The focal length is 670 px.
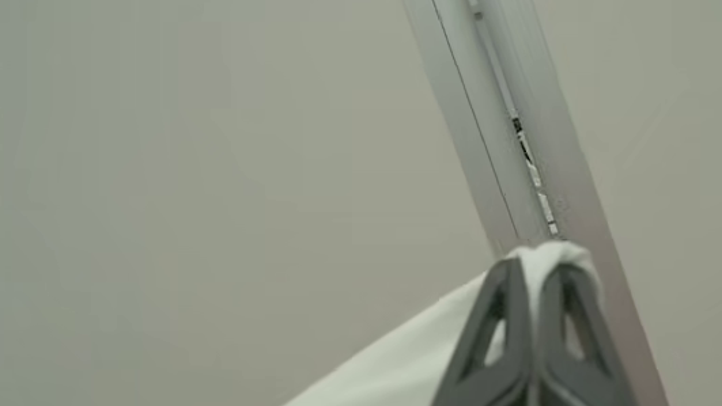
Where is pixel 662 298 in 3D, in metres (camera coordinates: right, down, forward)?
(0.131, 0.043, 0.277)

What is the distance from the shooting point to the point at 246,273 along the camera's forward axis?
15.48 inches

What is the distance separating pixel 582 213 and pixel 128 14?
0.973 feet

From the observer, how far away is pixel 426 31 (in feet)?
1.24

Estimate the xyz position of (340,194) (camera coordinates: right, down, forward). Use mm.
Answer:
(-10, -5, 363)

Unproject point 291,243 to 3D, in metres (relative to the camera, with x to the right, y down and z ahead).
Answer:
(-0.035, 0.021, 0.376)

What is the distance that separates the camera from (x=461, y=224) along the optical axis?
0.33 m

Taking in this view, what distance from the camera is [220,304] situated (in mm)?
407

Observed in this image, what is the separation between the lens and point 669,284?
0.909 feet

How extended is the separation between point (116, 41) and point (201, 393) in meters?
0.21

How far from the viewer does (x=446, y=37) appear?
376mm

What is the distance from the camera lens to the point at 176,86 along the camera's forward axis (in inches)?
16.52

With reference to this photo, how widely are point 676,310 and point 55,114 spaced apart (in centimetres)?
38.1

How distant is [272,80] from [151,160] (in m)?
0.09

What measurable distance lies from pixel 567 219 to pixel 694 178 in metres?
0.06

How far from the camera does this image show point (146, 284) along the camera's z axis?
1.432 feet

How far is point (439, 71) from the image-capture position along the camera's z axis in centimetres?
37.8
